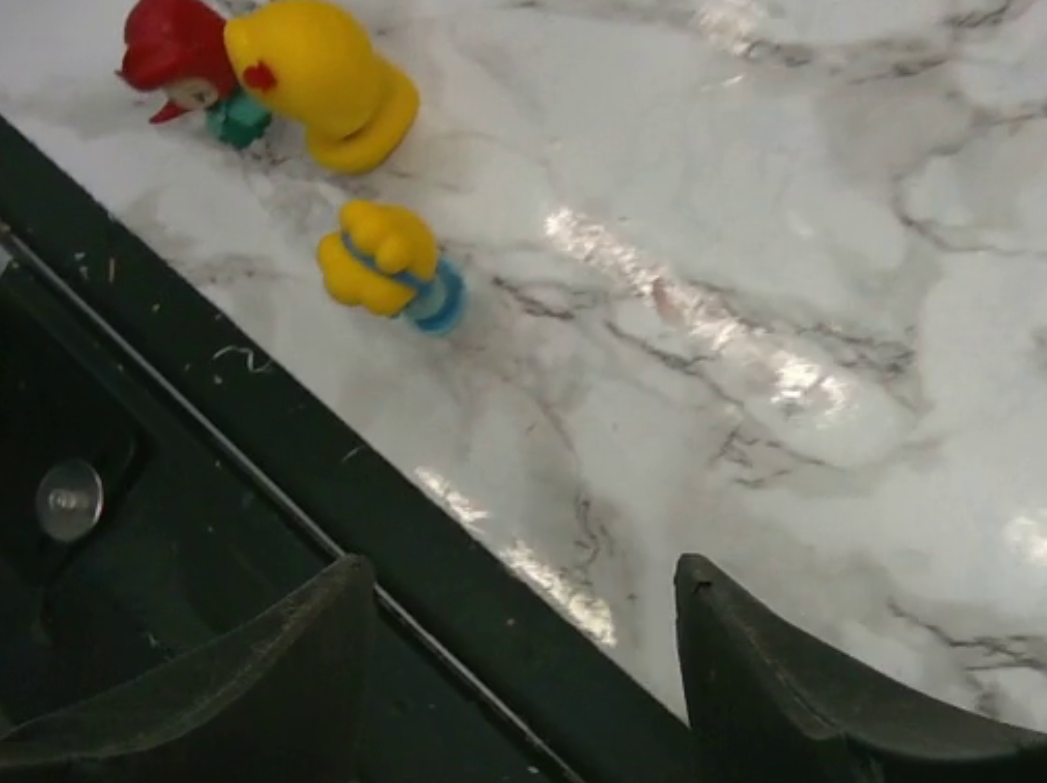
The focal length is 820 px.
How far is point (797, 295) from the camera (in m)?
0.229
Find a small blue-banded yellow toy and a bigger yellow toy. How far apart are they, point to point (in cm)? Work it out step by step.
Small blue-banded yellow toy: at (382, 264), depth ~ 21.2 cm
Bigger yellow toy: at (299, 52), depth ~ 22.6 cm
Offset in the image plane ~ 6.9 cm
Depth offset = 22.6 - 21.2 = 1.4 cm
Straight-line distance = sqrt(offset in the image plane**2 + depth offset**2) = sqrt(6.9**2 + 1.4**2) = 7.0 cm
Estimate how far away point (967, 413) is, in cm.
21.3
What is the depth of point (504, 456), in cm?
25.0
